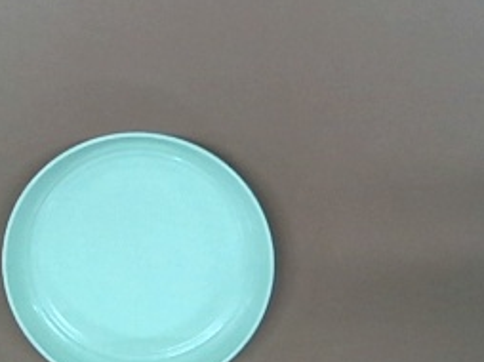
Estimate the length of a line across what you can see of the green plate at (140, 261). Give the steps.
Actual span: about 20.0 cm
Edges: (2, 262), (275, 262)
Apparent span = 275 - 2 = 273 px
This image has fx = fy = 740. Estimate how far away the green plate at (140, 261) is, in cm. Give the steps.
Distance = focal length * actual span / apparent span = 740 * 20.0 / 273 = 54.2 cm
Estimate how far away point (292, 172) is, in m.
0.552
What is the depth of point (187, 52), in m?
0.541
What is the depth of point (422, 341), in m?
0.570
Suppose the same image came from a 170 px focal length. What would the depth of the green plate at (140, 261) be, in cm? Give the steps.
Distance = focal length * actual span / apparent span = 170 * 20.0 / 273 = 12.5 cm
